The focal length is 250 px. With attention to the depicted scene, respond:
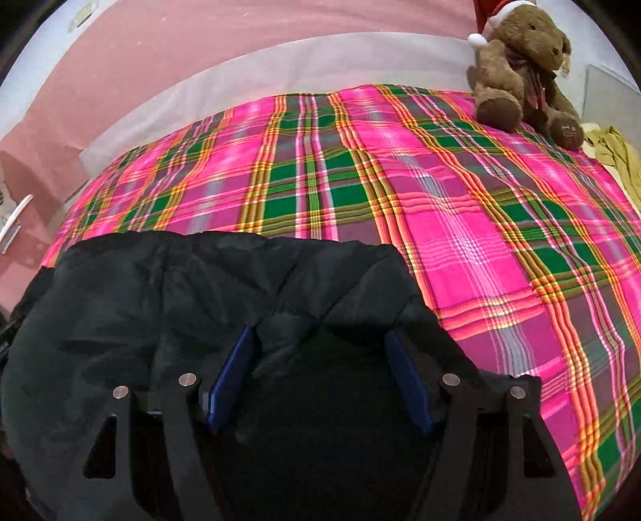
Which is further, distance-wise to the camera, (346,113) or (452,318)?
(346,113)

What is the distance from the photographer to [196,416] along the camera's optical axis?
0.059 metres

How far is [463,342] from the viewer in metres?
0.136

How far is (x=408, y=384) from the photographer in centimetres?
8.2

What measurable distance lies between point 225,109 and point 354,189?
1.891 ft

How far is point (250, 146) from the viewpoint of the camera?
389 mm

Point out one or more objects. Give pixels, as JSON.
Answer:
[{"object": "yellow cloth", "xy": [617, 152]}]

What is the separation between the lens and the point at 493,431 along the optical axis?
0.053 metres

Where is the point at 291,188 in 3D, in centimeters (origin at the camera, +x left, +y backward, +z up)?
(3.2, -28.1, 9.6)

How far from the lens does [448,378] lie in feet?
0.230

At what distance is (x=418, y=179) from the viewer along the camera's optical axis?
25.5cm

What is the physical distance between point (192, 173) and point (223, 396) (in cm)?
41.5

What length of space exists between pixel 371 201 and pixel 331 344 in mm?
166

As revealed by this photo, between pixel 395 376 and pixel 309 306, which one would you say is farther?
pixel 309 306

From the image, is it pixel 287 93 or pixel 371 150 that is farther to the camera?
pixel 287 93

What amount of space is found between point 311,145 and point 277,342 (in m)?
0.326

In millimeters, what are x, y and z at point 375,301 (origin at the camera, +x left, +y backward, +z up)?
(-30, -125, -17)

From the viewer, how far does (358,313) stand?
4.88 inches
